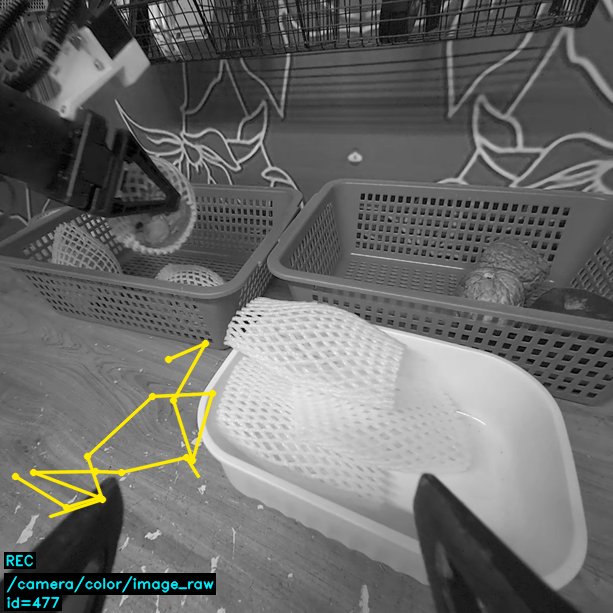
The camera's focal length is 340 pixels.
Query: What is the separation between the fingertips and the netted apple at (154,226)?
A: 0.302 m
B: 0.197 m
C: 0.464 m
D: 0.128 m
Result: A
